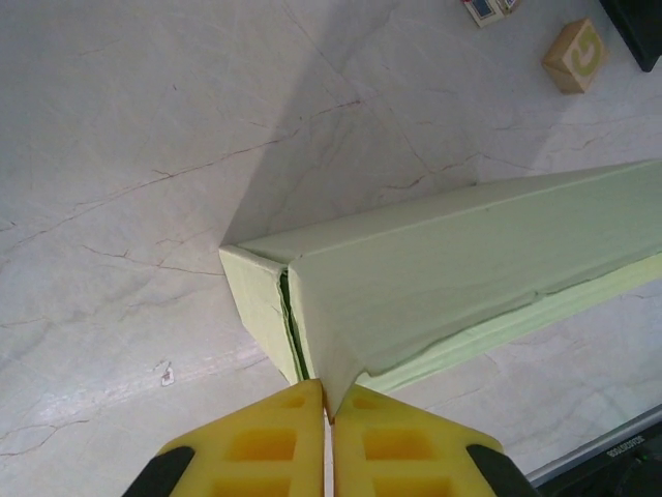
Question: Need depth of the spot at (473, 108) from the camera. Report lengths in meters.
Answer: ~0.228 meters

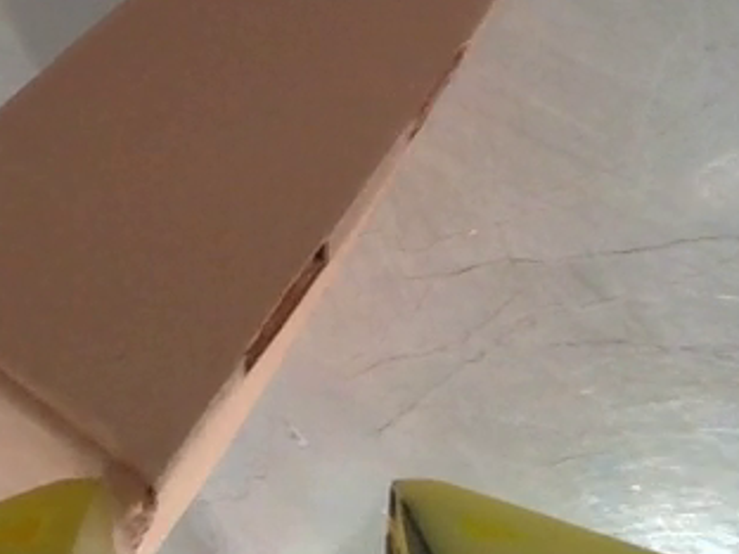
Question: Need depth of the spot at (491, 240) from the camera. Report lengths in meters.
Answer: ~0.195 meters

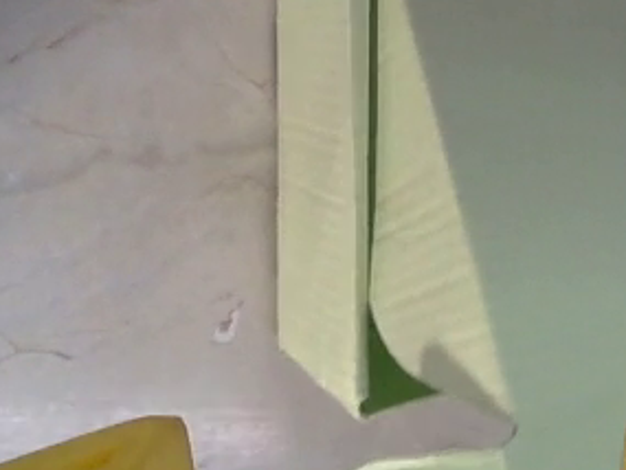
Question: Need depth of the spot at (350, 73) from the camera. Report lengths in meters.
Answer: ~0.172 meters

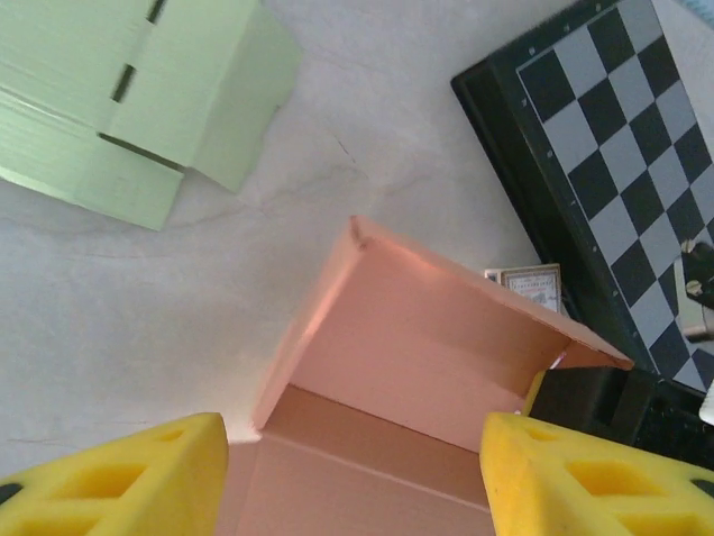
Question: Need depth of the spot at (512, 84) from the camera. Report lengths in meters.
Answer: ~0.292 meters

